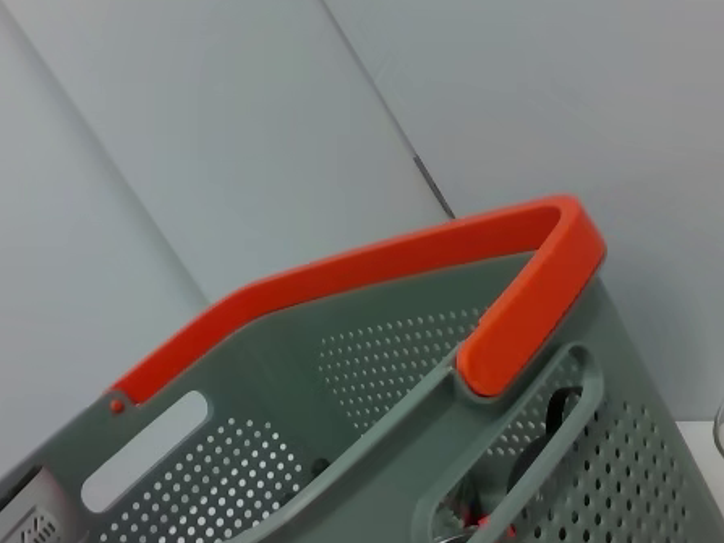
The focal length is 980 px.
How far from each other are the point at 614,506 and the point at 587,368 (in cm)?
6.0

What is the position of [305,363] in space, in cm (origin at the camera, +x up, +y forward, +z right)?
(-6.4, 67.9, -3.9)

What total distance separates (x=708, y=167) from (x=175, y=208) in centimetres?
50.9

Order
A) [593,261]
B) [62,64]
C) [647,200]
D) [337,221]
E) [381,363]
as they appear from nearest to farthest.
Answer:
[593,261] → [647,200] → [381,363] → [337,221] → [62,64]

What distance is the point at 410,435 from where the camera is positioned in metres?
0.358

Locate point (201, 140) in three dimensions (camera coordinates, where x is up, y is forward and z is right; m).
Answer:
(0.104, 0.773, -0.127)

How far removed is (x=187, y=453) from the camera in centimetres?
66.6

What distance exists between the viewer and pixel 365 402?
65.9 cm

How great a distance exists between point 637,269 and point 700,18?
0.158m

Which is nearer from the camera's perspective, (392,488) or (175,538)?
(392,488)

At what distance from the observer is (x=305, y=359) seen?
67.7 cm

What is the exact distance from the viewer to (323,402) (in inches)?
27.06

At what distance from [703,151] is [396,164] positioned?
211mm

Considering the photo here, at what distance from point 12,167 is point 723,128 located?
623 mm

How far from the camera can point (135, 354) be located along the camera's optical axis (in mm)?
926

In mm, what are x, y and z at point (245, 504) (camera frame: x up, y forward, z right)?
(-161, 676, -81)

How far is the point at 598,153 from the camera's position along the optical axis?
520mm

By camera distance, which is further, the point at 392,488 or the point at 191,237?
the point at 191,237

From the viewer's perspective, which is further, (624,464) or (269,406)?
(269,406)

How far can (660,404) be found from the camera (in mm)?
463

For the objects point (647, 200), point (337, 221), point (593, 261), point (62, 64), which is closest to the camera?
point (593, 261)

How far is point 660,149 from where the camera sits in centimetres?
49.4

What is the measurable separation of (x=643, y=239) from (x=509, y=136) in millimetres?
92
